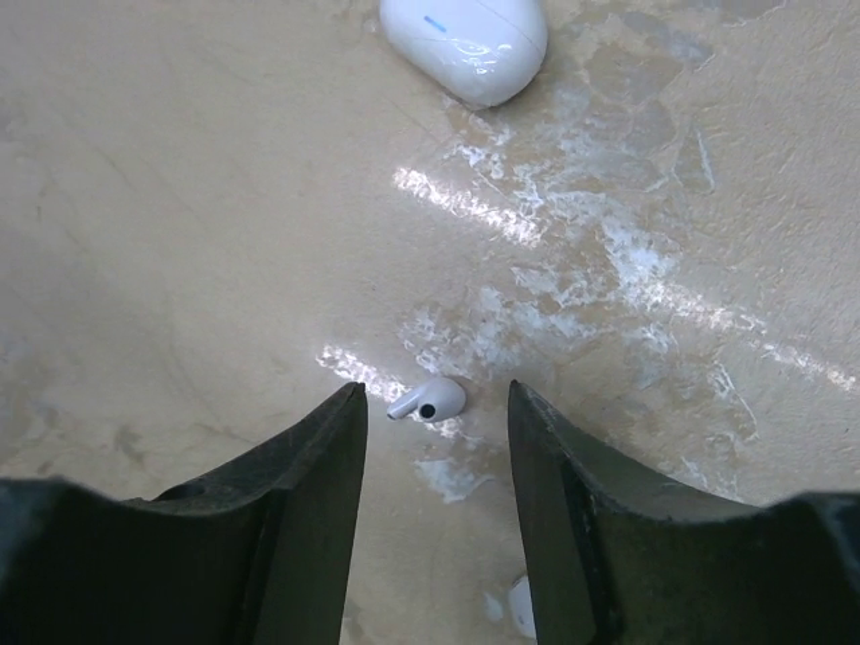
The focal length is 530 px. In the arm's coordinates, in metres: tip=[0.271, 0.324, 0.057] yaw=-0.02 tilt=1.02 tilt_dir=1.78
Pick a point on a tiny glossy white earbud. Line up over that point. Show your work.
Tiny glossy white earbud: at (430, 399)
Spot straight below the gripper: (480, 392)
Error right in the image ≈ -0.015 m
Error up in the image ≈ -0.002 m
Image right, in the arm's axes = (cos(yaw), sin(yaw)) = (cos(-0.02), sin(-0.02)) = (1.000, -0.020)
Image up, in the arm's axes = (-sin(yaw), cos(yaw)) = (0.020, 1.000)
Move = error right × image right + error up × image up = -0.015 × (1.000, -0.020) + (-0.002) × (0.020, 1.000) = (-0.015, -0.002) m
New position = tip + move = (0.271, 0.324) + (-0.015, -0.002) = (0.256, 0.322) m
Distance to move = √((-0.015)² + (-0.002)²) = 0.015 m
Lined up before the move (within 0.02 m)? 0.015 < 0.02, so yes
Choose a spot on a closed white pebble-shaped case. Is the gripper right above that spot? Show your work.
Closed white pebble-shaped case: at (465, 49)
Spot straight below the gripper: (480, 392)
Error right in the image ≈ 0.005 m (as if seen from straight overhead; perspective puts the point's pixel left of the landing spot)
Error up in the image ≈ 0.113 m
Image right, in the arm's axes = (cos(yaw), sin(yaw)) = (cos(-0.02), sin(-0.02)) = (1.000, -0.020)
Image up, in the arm's axes = (-sin(yaw), cos(yaw)) = (0.020, 1.000)
Move = error right × image right + error up × image up = 0.005 × (1.000, -0.020) + 0.113 × (0.020, 1.000) = (0.007, 0.113) m
New position = tip + move = (0.271, 0.324) + (0.007, 0.113) = (0.278, 0.437) m
Distance to move = √(0.007² + 0.113²) = 0.113 m
Lined up (within 0.02 m)? 0.113 ≥ 0.02, so no
